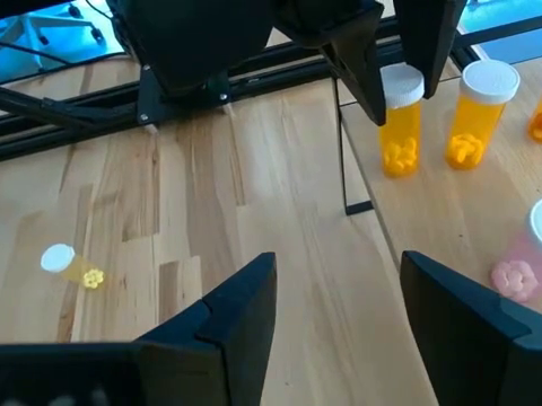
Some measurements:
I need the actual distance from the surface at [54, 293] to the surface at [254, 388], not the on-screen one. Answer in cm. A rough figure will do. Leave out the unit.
40

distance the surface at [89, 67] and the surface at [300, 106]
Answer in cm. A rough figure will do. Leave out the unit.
37

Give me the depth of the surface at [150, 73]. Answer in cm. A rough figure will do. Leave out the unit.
54

